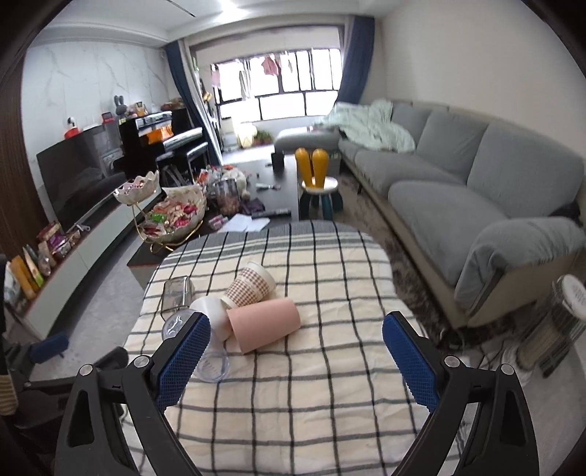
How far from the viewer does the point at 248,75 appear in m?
3.29

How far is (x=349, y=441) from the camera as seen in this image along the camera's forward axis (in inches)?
8.52

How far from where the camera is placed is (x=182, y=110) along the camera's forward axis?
2.65m

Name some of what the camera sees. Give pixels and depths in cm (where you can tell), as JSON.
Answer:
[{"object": "white cup", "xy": [210, 311]}, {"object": "fan heater", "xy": [556, 325]}, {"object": "grey sofa", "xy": [457, 190], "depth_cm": 97.6}, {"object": "pink cup", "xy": [264, 323], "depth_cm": 32.7}, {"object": "checked paper cup", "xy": [253, 287], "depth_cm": 39.7}, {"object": "clear square glass", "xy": [177, 290]}]

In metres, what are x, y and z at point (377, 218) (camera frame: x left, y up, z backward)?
(-0.597, 0.245, -1.575)

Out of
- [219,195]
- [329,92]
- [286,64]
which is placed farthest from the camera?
[329,92]

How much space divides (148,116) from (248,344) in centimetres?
287.2

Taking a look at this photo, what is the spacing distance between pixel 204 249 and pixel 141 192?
0.34 metres

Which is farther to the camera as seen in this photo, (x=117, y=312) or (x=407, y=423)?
(x=117, y=312)

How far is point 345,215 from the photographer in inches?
64.69

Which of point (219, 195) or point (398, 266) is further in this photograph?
point (398, 266)

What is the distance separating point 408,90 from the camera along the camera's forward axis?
6.483 feet

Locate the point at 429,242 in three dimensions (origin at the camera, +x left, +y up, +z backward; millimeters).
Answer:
(-515, 37, -768)

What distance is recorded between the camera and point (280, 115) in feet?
13.51

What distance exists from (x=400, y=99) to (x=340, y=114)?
90.9 cm

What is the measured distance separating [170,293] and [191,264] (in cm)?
16.5

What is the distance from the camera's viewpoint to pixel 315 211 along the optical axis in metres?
1.73

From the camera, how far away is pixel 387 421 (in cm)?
22.9
